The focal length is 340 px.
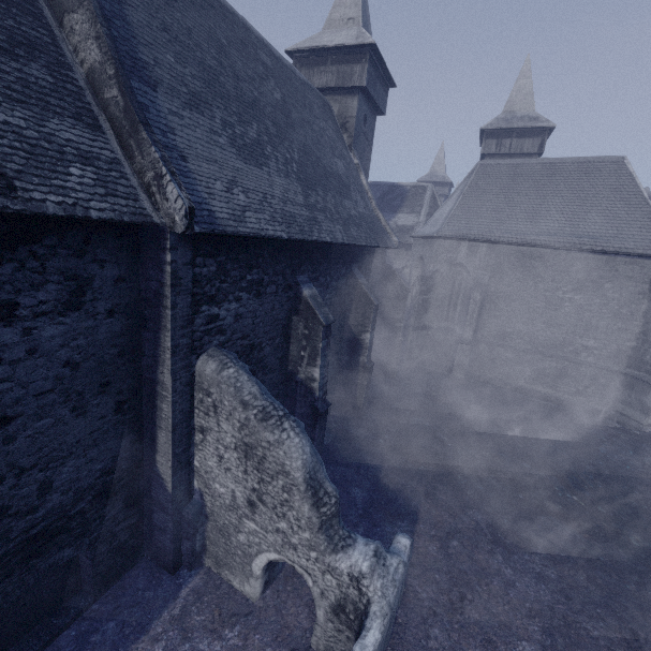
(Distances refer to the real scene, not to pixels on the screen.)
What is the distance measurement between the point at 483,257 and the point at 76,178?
18.3m

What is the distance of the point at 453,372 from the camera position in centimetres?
1887

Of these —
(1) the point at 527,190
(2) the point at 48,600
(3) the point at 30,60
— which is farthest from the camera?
(1) the point at 527,190

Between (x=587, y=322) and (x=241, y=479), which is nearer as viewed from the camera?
(x=241, y=479)

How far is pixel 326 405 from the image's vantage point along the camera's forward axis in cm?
997

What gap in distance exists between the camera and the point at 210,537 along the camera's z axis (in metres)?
7.13

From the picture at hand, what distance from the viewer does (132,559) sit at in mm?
7045

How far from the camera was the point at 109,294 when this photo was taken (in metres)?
5.33

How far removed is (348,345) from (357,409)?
266cm

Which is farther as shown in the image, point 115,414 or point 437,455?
point 437,455

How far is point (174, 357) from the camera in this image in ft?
19.4

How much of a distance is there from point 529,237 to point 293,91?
1289cm

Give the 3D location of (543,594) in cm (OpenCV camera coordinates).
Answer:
(473, 586, 757)

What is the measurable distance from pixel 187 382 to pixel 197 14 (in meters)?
8.80

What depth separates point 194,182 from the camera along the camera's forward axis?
586 cm

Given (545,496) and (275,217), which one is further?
(545,496)

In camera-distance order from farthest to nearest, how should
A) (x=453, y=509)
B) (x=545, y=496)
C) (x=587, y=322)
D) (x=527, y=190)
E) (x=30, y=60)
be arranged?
(x=527, y=190)
(x=587, y=322)
(x=545, y=496)
(x=453, y=509)
(x=30, y=60)

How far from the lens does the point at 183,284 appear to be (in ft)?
19.0

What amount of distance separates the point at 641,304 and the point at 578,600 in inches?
519

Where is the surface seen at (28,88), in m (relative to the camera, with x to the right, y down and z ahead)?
(-3.95, -3.15, 4.49)

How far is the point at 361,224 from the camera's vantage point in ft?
44.4

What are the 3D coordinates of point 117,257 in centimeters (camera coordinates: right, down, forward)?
(-326, -106, 531)

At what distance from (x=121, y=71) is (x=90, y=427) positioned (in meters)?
5.60
